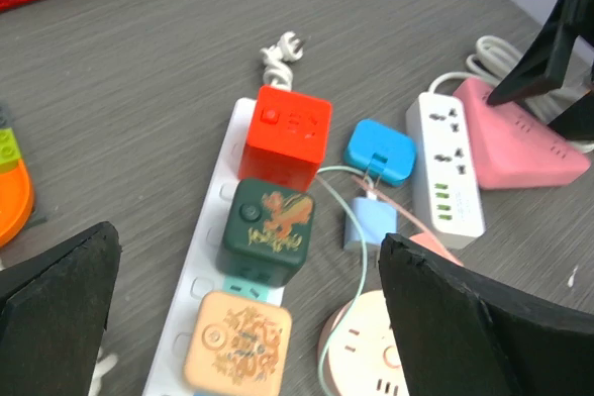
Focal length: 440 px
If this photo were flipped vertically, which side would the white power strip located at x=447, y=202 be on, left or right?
right
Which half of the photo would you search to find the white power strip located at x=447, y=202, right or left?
right
